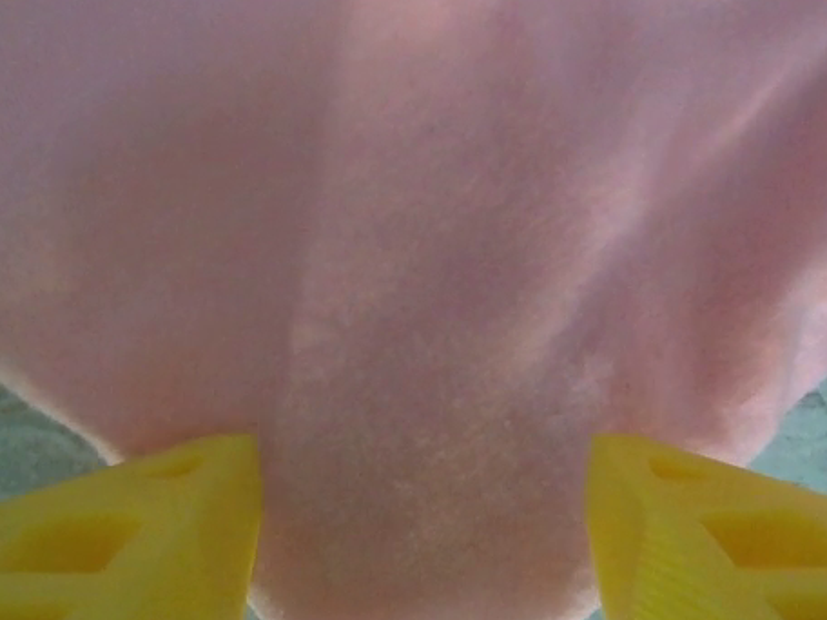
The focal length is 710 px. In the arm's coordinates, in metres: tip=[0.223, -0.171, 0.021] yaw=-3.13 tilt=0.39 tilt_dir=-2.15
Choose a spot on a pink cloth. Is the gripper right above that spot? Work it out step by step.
Pink cloth: at (421, 127)
Going straight down, the gripper lands at: (410, 449)
Gap right in the picture: about 0.002 m
Gap up in the picture: about 0.045 m
Picture right, in the arm's axes = (cos(yaw), sin(yaw)) = (cos(-3.13), sin(-3.13)) = (-1.000, -0.012)
Picture up, in the arm's axes = (-sin(yaw), cos(yaw)) = (0.012, -1.000)
Move = gap right * picture right + gap up * picture up = 0.002 * (-1.000, -0.012) + 0.045 * (0.012, -1.000) = (-0.001, -0.045) m
New position = tip + move = (0.223, -0.171) + (-0.001, -0.045) = (0.222, -0.216) m
Length of the move = sqrt((-0.001)^2 + (-0.045)^2) = 0.045 m
Lined up (within 0.02 m)? 0.045 >= 0.02, so no
